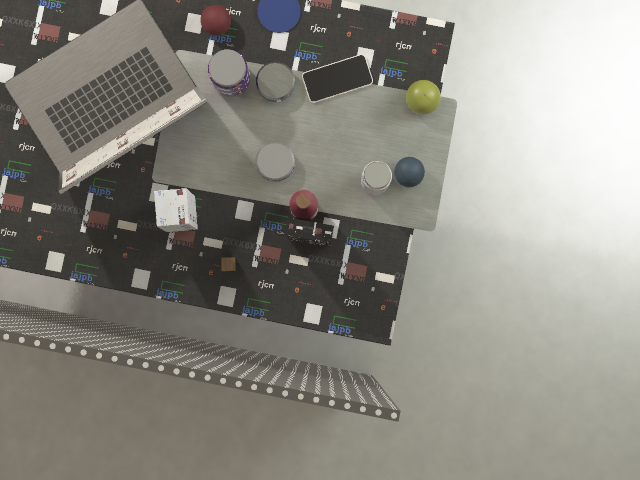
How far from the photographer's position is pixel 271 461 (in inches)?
158.81

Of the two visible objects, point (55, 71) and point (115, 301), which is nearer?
point (55, 71)

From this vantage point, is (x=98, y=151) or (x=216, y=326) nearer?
(x=98, y=151)

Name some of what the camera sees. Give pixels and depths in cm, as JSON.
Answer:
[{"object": "can", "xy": [275, 161], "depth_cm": 316.3}]

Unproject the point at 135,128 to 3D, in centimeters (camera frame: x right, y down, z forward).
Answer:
(-40.0, -24.1, 314.9)

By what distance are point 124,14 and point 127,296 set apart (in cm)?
108.1

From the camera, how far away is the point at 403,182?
314.4cm

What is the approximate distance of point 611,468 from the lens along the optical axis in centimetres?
403.1

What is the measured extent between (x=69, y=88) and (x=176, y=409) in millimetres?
1177

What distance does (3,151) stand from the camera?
3.20 meters

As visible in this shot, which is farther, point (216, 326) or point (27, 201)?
point (216, 326)

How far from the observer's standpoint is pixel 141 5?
10.511 feet

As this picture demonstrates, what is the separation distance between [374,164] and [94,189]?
2.057 feet

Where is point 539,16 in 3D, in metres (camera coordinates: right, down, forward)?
(0.618, -0.629, 4.095)

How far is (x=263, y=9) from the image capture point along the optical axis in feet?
10.54

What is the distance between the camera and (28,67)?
125.96 inches

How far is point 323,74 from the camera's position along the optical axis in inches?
125.96

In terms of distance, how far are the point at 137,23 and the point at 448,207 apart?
121.6 centimetres
